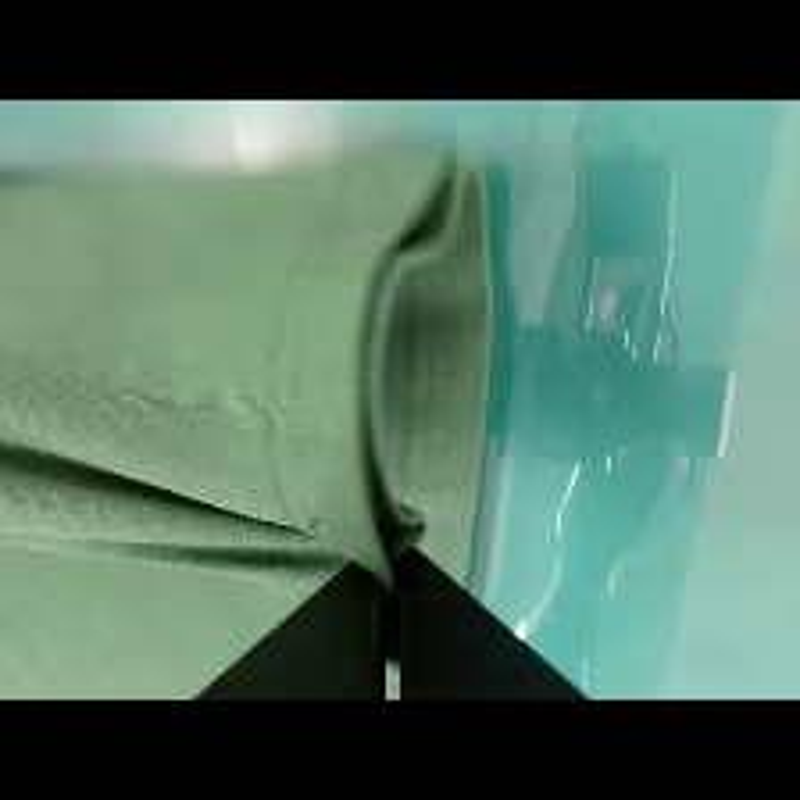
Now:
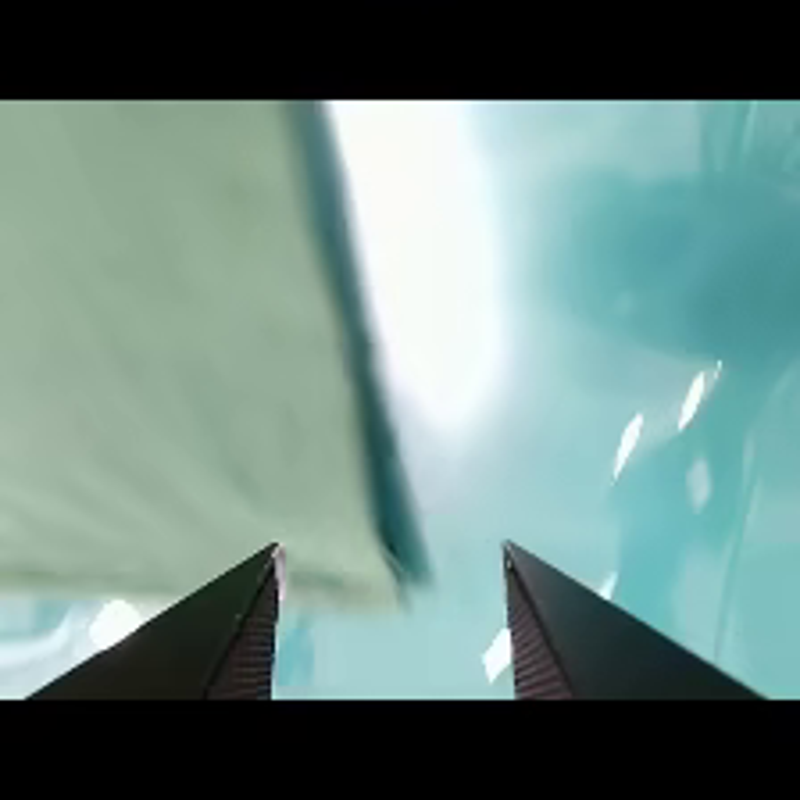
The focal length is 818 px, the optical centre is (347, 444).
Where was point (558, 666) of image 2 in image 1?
on the gripper
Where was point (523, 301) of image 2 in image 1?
out of view
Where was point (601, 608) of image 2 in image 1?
on the gripper
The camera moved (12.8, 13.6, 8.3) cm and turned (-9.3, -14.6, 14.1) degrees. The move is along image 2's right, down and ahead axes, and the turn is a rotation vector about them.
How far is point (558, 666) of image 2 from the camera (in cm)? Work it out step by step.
Same point in image 1: it moves with the camera, so can't triangulate
Estimated depth ≈ 13.1 cm
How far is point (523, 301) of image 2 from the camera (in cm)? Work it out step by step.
Same point in image 1: out of view, so can't triangulate
Estimated depth ≈ 20.5 cm
